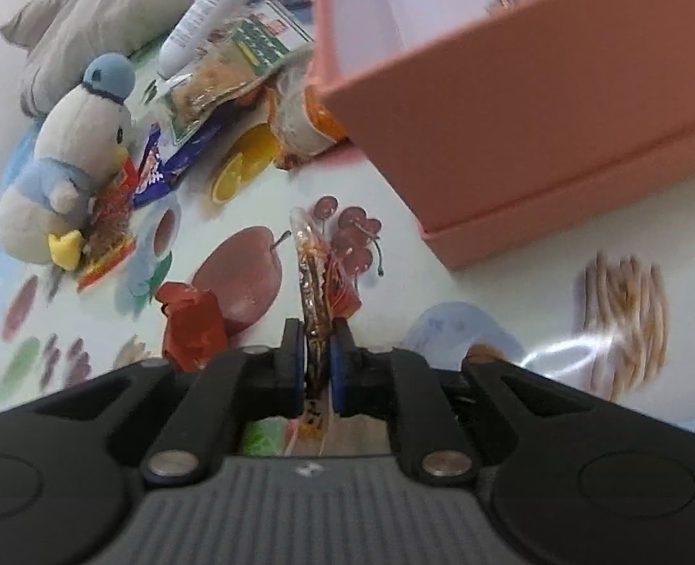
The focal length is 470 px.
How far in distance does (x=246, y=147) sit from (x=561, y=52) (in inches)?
11.96

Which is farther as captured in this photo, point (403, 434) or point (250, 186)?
point (250, 186)

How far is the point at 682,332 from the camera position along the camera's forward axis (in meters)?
0.152

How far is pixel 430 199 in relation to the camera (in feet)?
0.587

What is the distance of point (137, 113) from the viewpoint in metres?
0.560

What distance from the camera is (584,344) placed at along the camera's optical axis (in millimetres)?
174

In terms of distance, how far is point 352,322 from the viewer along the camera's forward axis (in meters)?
0.240

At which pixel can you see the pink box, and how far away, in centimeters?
(525, 99), 13.5 centimeters

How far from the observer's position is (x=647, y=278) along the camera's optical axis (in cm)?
16.9

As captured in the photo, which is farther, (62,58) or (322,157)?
(62,58)

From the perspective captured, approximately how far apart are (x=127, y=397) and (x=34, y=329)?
1.597 ft

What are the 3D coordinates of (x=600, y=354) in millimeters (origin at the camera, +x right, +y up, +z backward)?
(102, -32, -169)

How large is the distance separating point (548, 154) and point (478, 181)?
0.094ft

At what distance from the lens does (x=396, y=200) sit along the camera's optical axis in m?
0.264

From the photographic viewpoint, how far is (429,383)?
3.43 inches

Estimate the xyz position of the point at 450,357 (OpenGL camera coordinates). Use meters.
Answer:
(0.046, -0.034, -0.204)

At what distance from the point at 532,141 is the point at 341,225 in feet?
0.473

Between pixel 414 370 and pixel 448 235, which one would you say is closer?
pixel 414 370
